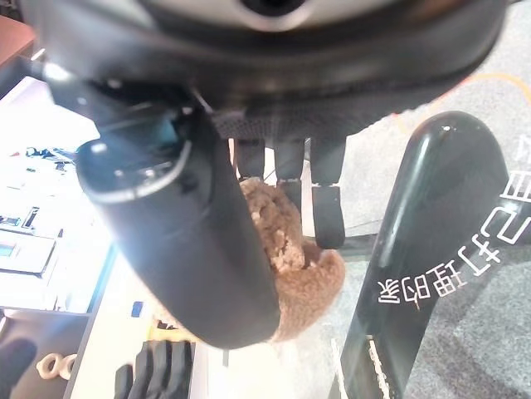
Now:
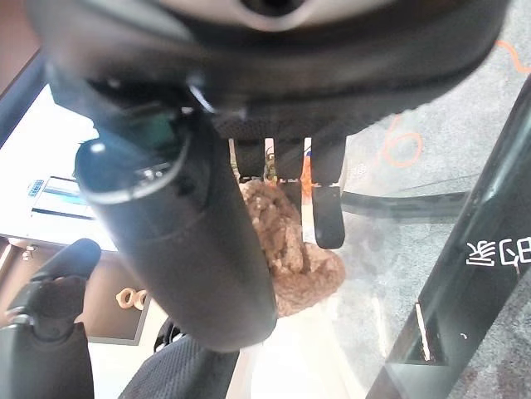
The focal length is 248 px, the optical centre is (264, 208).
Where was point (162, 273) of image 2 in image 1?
on the gripper
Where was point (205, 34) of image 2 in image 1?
on the gripper
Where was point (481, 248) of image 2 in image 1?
[388, 286]
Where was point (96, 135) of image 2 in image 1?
on the gripper
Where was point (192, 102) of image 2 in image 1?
on the gripper
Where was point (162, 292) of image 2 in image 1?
on the gripper
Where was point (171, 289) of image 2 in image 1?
on the gripper
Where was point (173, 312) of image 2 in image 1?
on the gripper
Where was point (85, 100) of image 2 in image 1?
on the gripper
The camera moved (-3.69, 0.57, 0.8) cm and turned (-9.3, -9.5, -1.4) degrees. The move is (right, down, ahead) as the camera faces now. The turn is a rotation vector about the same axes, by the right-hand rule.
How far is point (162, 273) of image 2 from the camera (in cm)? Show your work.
Same point in image 1: it moves with the camera, so can't triangulate
Depth ≈ 6.0 cm
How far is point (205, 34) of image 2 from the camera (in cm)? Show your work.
Same point in image 1: it moves with the camera, so can't triangulate
Depth ≈ 4.0 cm
